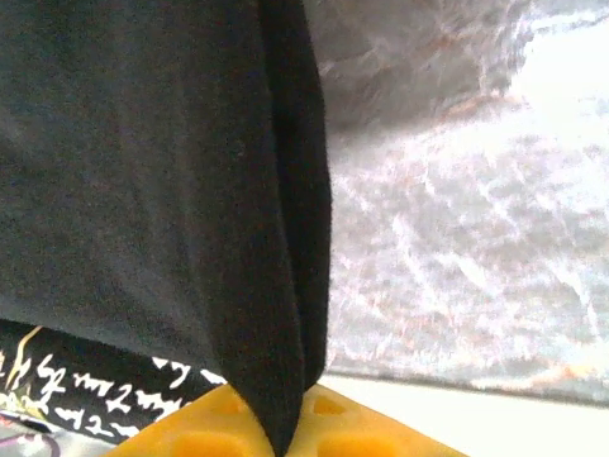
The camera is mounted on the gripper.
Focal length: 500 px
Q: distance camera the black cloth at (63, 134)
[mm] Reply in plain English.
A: The distance between the lens and the black cloth at (63, 134) is 139 millimeters.
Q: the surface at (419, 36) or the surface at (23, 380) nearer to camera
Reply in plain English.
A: From the camera's viewpoint, the closer of the surface at (419, 36) and the surface at (23, 380) is the surface at (419, 36).
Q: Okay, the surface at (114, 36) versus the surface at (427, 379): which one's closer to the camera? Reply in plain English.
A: Of the surface at (114, 36) and the surface at (427, 379), nearest the camera position is the surface at (114, 36).
